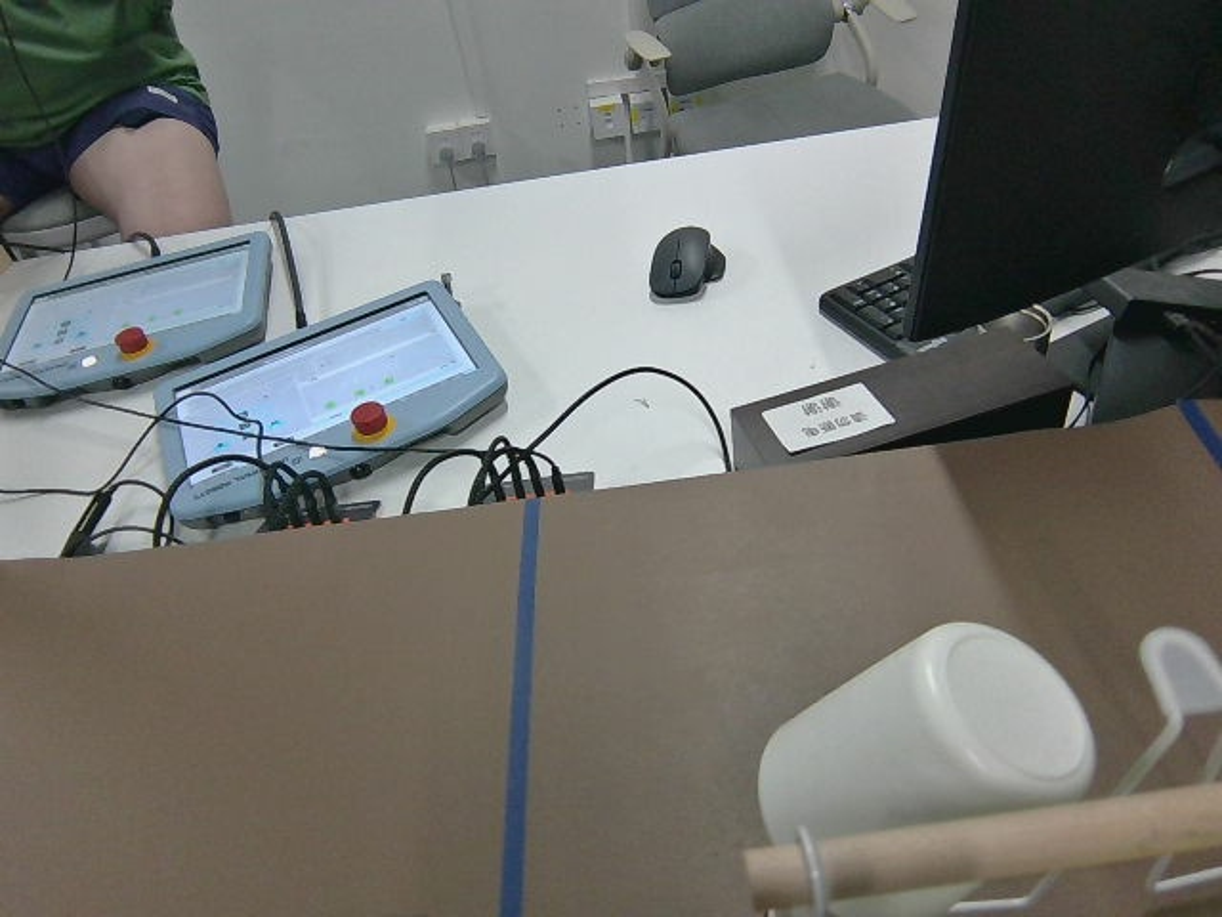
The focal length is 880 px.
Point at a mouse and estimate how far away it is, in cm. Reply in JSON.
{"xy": [690, 258], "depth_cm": 88.0}
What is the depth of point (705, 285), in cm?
89.4
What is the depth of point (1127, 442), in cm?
51.8
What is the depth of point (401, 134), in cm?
231.8
